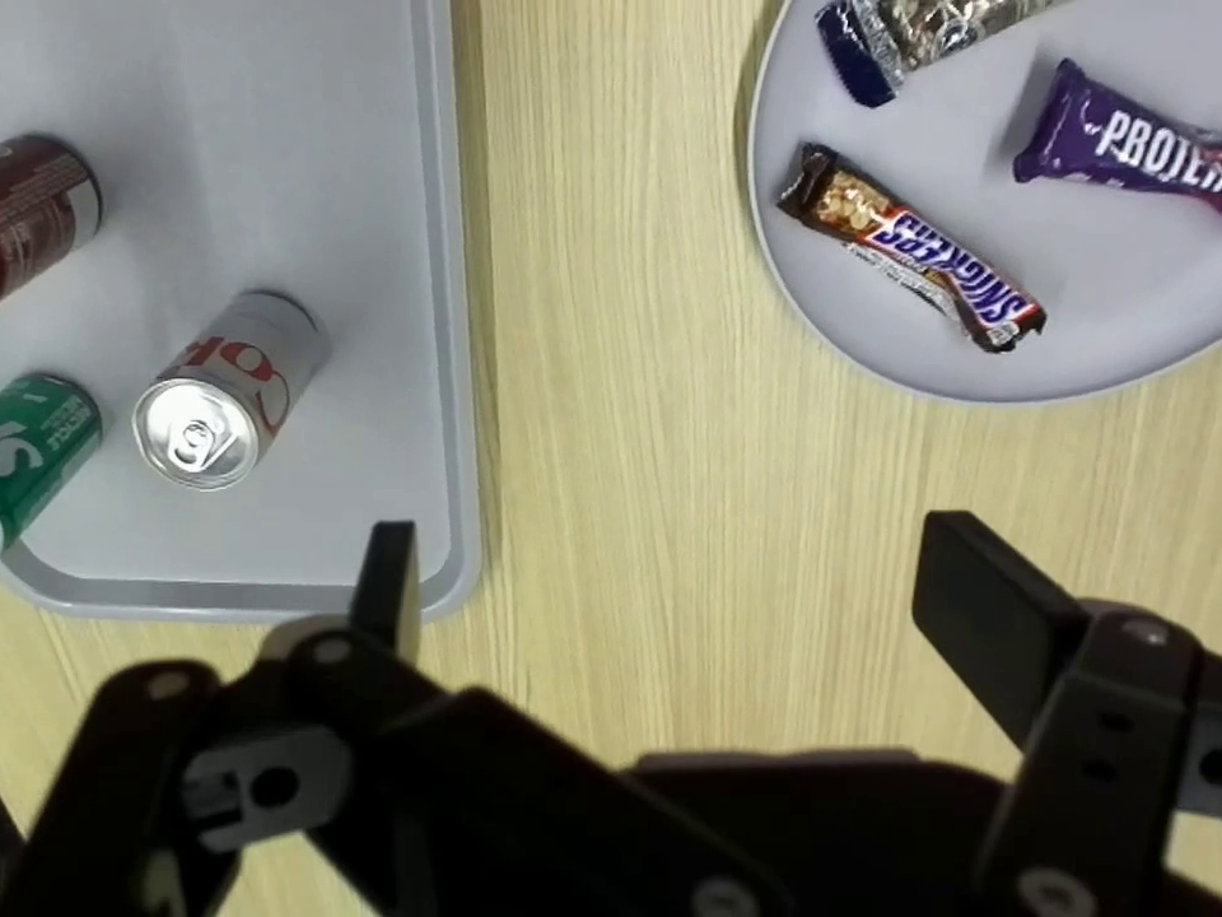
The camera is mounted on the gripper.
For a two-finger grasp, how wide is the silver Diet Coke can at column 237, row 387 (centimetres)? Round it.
It's about 5 centimetres across.

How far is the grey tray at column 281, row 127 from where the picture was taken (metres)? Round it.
It's roughly 0.43 metres from the lens.

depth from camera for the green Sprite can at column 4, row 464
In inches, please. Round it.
The camera is 17 inches from the green Sprite can at column 4, row 464.

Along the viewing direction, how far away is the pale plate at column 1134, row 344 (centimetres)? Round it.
Close to 44 centimetres.

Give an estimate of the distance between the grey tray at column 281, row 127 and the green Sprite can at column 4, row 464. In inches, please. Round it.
Best guess: 8 inches.

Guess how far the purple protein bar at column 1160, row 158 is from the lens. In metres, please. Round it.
About 0.37 metres.

